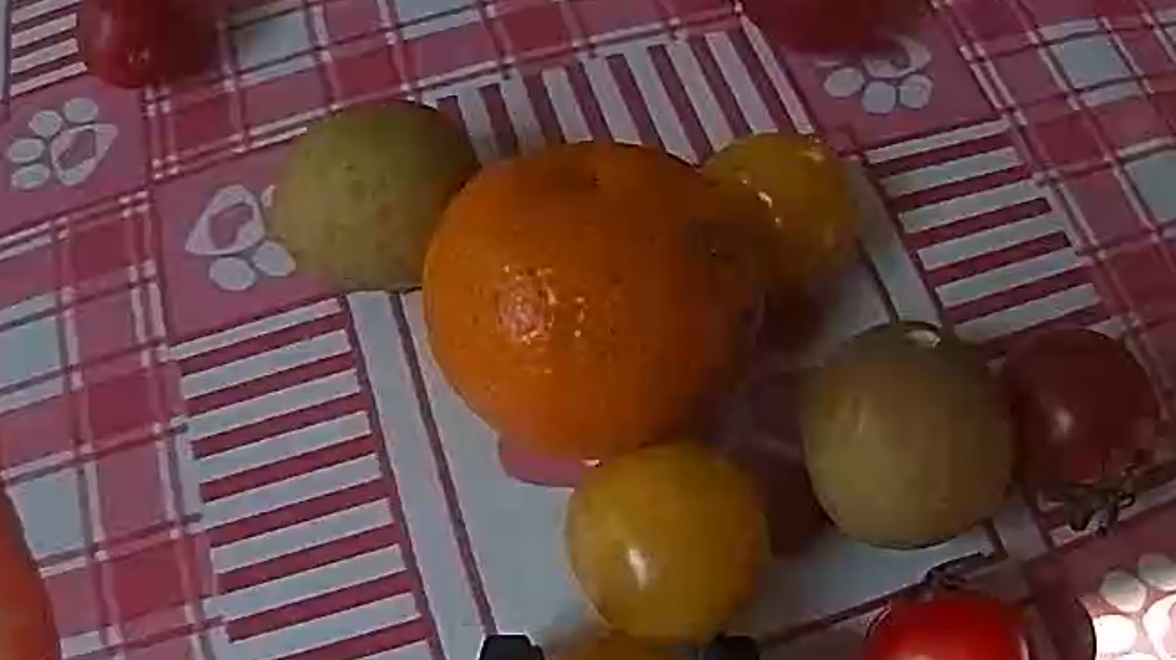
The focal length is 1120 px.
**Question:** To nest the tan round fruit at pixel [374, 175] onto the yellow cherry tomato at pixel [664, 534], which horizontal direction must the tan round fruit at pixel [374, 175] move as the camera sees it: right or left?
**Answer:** right

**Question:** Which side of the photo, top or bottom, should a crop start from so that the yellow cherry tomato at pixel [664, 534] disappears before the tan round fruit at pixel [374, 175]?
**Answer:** bottom

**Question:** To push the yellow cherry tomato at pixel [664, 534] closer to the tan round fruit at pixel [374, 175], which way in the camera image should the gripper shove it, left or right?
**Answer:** left

